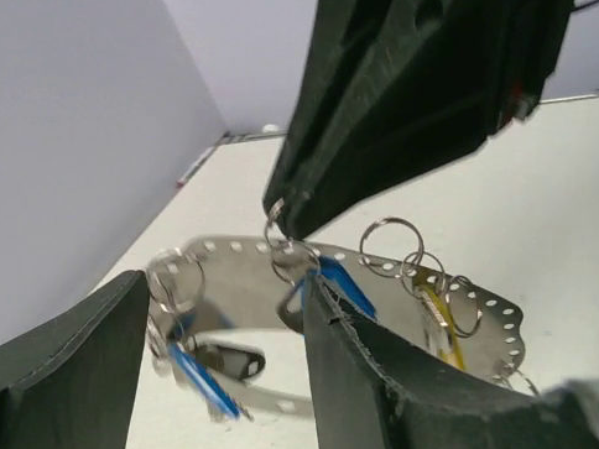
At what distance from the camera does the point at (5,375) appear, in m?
Close to 0.073 m.
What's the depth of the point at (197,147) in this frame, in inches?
Around 40.9 in.
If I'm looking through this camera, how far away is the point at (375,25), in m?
About 0.172 m.
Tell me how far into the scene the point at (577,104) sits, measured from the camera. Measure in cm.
It's roughly 70.7 cm from the lens.
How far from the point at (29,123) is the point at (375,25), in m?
The distance is about 0.701 m.
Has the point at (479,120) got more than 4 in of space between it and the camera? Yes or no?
yes
